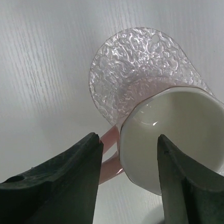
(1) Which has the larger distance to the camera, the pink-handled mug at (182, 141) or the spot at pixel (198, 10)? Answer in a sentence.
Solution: Of the two, the pink-handled mug at (182, 141) and the spot at pixel (198, 10), the farther is the spot at pixel (198, 10).
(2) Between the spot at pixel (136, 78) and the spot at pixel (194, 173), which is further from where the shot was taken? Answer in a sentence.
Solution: Of the spot at pixel (194, 173) and the spot at pixel (136, 78), the more distant from the viewpoint is the spot at pixel (136, 78).
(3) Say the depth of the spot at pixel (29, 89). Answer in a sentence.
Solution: The z-distance from the camera to the spot at pixel (29, 89) is 25.3 cm.
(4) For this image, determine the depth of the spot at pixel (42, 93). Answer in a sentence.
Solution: The photo places the spot at pixel (42, 93) at a depth of 25.5 cm.
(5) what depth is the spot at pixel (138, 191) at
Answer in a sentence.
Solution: The distance between the lens and the spot at pixel (138, 191) is 29.4 cm.
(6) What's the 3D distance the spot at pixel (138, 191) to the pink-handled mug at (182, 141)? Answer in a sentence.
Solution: The spot at pixel (138, 191) and the pink-handled mug at (182, 141) sit about 13.1 cm from each other.
